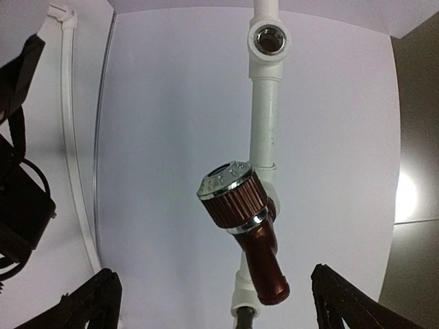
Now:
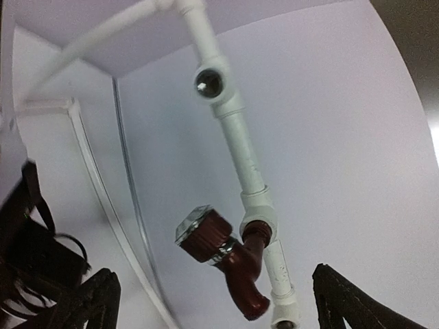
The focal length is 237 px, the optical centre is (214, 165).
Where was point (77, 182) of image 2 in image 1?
[47, 102]
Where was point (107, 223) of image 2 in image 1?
[64, 155]
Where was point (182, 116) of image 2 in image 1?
[173, 69]
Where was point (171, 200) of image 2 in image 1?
[134, 150]
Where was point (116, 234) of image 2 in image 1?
[70, 170]
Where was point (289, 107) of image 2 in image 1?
[282, 98]
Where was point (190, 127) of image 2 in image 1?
[178, 83]
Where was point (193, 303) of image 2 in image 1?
[128, 264]
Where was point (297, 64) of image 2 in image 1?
[303, 62]
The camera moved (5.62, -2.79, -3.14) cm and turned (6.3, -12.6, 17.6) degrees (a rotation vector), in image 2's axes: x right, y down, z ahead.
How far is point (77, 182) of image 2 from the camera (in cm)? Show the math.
Match in image 1: (47, 102)
Lens distortion: too large to triangulate
Depth ≈ 47.4 cm
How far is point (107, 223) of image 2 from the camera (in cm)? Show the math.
Match in image 1: (64, 155)
Lens distortion: too large to triangulate
Depth ≈ 53.1 cm
